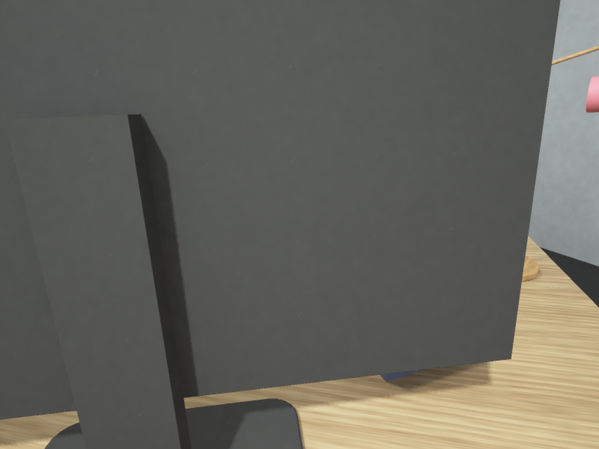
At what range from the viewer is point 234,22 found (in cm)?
20.4

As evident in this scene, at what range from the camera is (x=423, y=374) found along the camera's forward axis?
0.416 meters

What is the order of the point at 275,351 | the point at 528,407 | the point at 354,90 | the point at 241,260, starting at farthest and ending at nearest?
the point at 528,407 > the point at 275,351 > the point at 241,260 > the point at 354,90

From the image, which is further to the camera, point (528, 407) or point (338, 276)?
point (528, 407)

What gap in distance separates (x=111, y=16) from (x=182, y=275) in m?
0.146

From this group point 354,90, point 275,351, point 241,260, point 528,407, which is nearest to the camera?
point 354,90

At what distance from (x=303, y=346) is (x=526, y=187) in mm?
181

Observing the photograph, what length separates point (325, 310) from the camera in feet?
0.847

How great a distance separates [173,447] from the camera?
0.242 meters

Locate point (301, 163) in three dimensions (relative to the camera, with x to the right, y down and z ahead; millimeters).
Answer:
(1, -36, 229)

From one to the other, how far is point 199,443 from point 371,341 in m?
0.181

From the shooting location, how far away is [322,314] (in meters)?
0.259

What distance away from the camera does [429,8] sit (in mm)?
214

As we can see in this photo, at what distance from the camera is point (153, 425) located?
0.235 metres

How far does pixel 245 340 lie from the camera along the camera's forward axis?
0.257 m

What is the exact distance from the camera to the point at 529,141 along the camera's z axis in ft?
0.797

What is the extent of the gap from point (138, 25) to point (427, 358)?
0.279m

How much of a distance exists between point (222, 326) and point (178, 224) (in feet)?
0.243

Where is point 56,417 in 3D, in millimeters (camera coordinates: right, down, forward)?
(-237, 189, 376)

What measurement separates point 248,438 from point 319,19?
1.063ft

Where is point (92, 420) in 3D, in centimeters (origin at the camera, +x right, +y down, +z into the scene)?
(-12.3, 11.6, 22.9)

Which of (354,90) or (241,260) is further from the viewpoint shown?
(241,260)

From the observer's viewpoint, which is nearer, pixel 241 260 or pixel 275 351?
pixel 241 260
